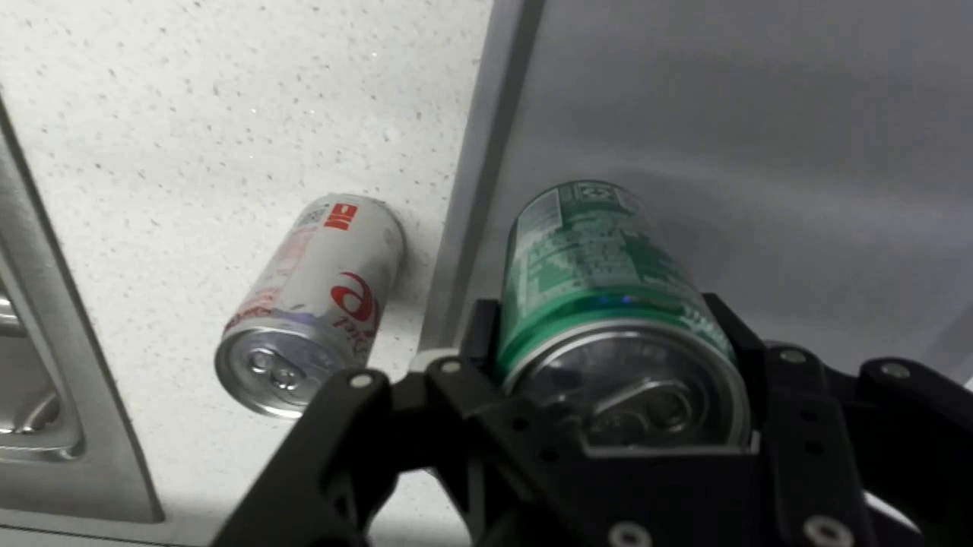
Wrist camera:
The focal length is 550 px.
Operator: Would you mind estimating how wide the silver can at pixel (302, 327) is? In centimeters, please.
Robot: 5.4 cm.
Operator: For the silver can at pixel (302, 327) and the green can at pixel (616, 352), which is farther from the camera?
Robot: The silver can.
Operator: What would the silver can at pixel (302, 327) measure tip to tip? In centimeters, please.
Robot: 11.2 cm.
